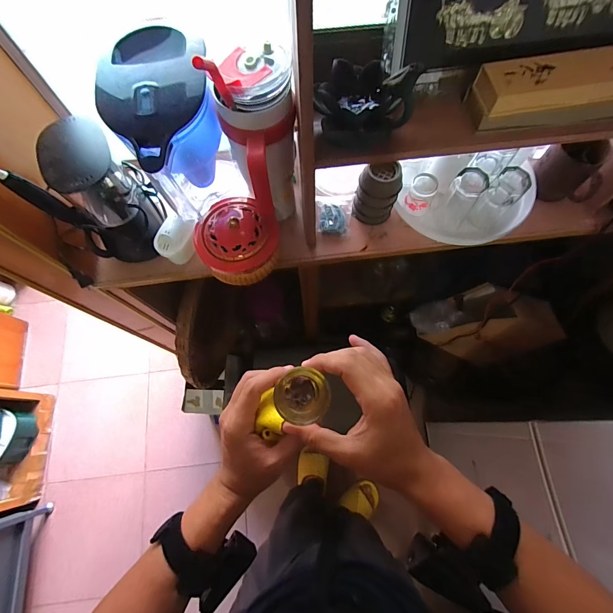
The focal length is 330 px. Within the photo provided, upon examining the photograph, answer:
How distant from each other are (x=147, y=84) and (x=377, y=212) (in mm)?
389

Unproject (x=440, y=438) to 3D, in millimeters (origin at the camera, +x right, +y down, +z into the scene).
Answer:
(473, 464, 1150)

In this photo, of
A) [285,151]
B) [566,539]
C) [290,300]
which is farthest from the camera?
[290,300]

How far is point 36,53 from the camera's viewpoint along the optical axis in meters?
0.491

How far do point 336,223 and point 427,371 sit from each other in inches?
34.83

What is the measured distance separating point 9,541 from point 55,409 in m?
0.457

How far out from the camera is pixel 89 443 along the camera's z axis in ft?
4.443

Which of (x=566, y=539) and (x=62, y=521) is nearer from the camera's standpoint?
(x=566, y=539)

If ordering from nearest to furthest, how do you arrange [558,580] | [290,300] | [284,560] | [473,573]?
[558,580], [473,573], [284,560], [290,300]

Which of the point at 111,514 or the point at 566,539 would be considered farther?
the point at 111,514

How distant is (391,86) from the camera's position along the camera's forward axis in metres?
0.370

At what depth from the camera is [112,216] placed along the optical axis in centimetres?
55.3

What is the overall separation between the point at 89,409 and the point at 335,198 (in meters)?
1.410

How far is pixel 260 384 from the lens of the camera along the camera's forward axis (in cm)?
32.5

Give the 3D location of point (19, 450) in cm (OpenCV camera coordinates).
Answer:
(-109.6, 55.1, 125.0)

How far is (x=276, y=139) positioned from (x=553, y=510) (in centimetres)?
82.8

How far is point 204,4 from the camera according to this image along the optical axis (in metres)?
0.629

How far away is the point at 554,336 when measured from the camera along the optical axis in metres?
1.002

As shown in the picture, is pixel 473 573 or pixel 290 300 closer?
pixel 473 573

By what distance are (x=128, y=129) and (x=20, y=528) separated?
56.37 inches

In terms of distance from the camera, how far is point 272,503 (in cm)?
124.1

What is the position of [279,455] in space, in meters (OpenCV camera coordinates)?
(-0.027, 0.147, 0.323)

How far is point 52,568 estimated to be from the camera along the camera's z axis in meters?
1.211
